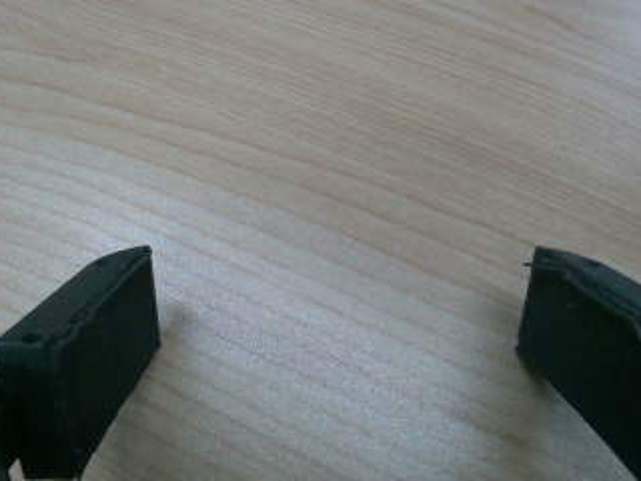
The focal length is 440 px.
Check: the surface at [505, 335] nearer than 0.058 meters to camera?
no

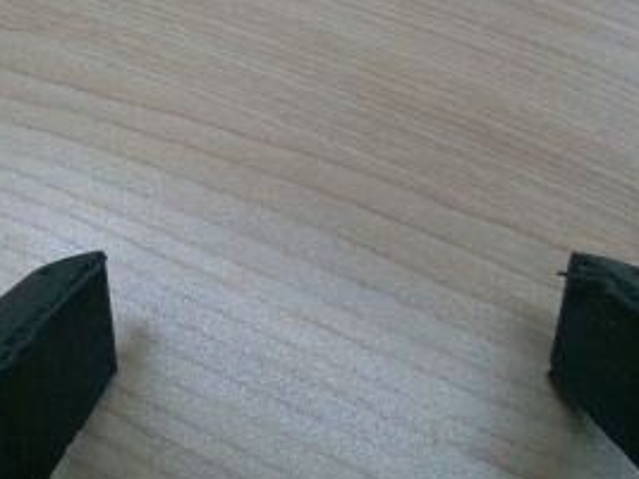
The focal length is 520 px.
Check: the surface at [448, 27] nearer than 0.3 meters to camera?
yes

